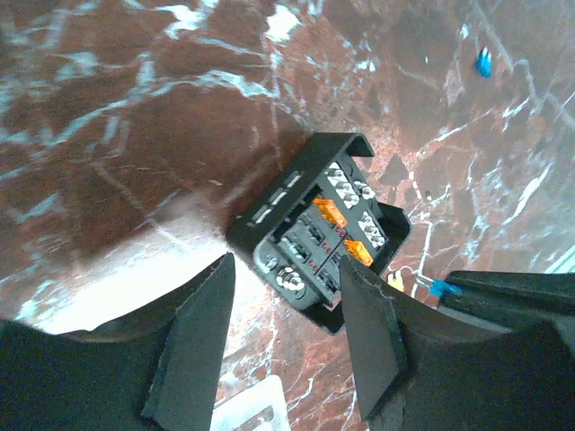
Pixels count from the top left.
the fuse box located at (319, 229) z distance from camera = 19 cm.
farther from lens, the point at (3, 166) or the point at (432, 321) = The point at (3, 166).
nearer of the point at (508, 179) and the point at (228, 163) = The point at (228, 163).
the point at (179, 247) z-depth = 17 cm.
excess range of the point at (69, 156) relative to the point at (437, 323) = 6 cm.
